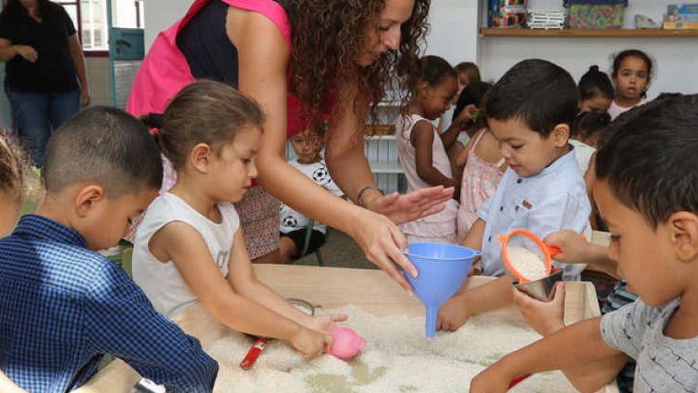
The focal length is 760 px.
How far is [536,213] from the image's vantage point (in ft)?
5.55

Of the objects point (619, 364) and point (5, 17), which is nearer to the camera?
point (619, 364)

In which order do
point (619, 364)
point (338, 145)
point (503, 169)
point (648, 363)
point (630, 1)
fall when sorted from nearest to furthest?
point (648, 363) → point (619, 364) → point (338, 145) → point (503, 169) → point (630, 1)

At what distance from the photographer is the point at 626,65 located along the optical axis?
3749mm

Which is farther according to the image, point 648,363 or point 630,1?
point 630,1

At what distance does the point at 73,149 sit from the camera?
118cm

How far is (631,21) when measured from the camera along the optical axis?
4422mm

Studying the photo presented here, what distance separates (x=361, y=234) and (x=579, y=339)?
405 millimetres

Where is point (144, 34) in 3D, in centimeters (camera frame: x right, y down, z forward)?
(-119, -94, 443)

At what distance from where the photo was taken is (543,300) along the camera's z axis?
1154 millimetres

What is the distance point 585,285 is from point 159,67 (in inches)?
38.7

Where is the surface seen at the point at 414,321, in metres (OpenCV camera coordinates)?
(0.13, 0.24, 1.48)

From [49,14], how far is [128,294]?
427 cm

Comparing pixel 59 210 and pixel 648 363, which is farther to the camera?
pixel 59 210

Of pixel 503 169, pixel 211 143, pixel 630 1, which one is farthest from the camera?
pixel 630 1

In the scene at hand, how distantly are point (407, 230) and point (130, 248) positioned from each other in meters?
0.90

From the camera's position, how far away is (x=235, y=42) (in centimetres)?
150

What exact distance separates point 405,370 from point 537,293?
0.26 meters

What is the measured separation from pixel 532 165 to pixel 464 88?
1.93 m

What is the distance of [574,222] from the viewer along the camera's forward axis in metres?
1.70

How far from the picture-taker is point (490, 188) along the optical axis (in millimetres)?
2509

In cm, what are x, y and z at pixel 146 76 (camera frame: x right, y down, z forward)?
(-44, -26, 167)

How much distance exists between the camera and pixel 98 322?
3.41ft
